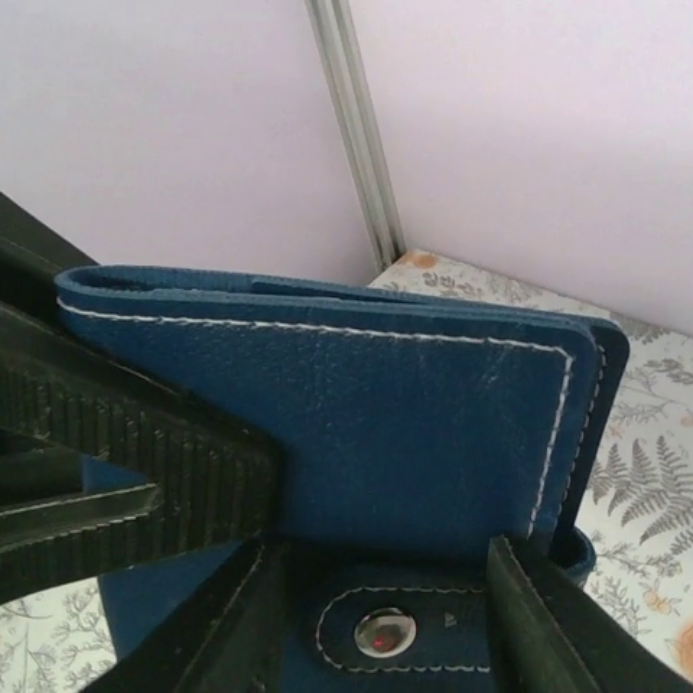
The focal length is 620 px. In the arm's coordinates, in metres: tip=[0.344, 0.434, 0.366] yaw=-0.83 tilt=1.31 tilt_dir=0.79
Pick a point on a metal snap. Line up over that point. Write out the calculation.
Metal snap: at (384, 634)
Spot straight below the gripper: (393, 572)
Error right in the picture ≈ -0.003 m
Error up in the picture ≈ -0.007 m
Picture right, in the arm's axes = (cos(yaw), sin(yaw)) = (cos(-0.83), sin(-0.83)) = (0.675, -0.738)
Picture up, in the arm's axes = (-sin(yaw), cos(yaw)) = (0.738, 0.675)
Move = error right · picture right + error up · picture up = -0.003 · (0.675, -0.738) + (-0.007) · (0.738, 0.675) = (-0.007, -0.003) m
Target = tip + move = (0.344, 0.434) + (-0.007, -0.003) = (0.337, 0.431) m
Length of the move = √((-0.007)² + (-0.003)²) = 0.008 m
Lined up already (within 0.02 m)? 0.008 < 0.02, so yes
